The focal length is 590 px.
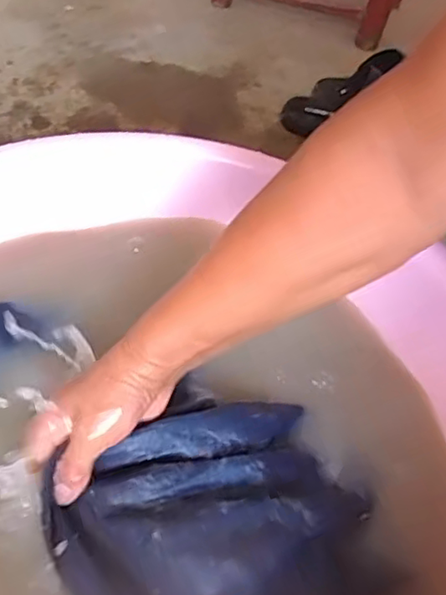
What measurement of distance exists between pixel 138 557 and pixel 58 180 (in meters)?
0.340

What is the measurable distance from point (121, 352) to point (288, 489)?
146 millimetres

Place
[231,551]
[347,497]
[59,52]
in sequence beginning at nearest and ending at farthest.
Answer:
[231,551]
[347,497]
[59,52]

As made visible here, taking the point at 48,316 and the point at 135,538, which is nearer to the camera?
the point at 135,538

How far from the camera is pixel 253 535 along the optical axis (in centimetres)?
41.7

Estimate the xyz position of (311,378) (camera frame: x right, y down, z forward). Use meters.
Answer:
(0.070, 0.063, 0.530)

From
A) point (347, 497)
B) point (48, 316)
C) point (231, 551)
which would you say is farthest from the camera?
point (48, 316)

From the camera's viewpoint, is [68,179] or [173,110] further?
[173,110]

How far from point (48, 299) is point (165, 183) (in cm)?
16.7

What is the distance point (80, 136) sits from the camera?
0.567 meters

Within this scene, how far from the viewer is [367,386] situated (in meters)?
0.528

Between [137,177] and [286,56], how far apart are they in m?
0.698

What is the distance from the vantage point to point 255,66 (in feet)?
3.668

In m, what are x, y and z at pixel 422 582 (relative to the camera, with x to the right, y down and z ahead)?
(0.126, 0.181, 0.455)

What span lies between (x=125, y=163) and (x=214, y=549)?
354mm

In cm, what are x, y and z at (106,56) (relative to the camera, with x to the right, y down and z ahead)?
(-22.3, -46.2, 106.4)

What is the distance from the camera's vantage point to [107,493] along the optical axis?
44.9 cm

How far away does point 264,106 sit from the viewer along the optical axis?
101.5 centimetres

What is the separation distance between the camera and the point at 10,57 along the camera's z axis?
102.8 centimetres

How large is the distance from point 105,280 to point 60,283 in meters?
0.043

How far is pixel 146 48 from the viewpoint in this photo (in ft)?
3.602

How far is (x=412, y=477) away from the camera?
0.492m
